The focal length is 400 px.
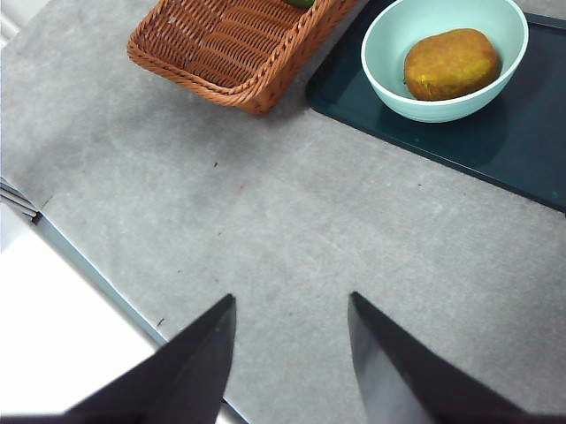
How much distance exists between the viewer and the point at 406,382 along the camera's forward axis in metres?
0.07

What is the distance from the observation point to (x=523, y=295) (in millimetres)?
271

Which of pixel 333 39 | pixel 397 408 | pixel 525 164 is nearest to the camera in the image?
pixel 397 408

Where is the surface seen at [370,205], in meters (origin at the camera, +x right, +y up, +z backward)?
(0.067, 0.005, -0.332)

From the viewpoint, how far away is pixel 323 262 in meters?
0.32

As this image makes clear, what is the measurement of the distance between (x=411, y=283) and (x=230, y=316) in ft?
0.70

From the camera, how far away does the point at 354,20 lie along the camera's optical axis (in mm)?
419

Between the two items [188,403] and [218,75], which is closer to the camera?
[188,403]

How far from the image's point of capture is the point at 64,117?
50.8cm

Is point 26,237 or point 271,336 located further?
point 26,237

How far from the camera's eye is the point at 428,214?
314mm

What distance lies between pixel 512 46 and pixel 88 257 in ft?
1.37

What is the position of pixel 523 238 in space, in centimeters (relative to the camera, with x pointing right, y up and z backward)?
(16.6, -1.9, -28.6)

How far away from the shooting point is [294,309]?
315 mm

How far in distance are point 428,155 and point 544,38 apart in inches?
5.81

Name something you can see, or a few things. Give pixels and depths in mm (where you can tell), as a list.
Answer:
- brown fruit [451,64]: 307 mm
- teal bowl [382,79]
- black tray [495,150]: 315 mm
- brown wicker basket [239,44]: 452 mm

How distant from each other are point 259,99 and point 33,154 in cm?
31.6

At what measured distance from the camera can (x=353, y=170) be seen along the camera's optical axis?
0.35 m
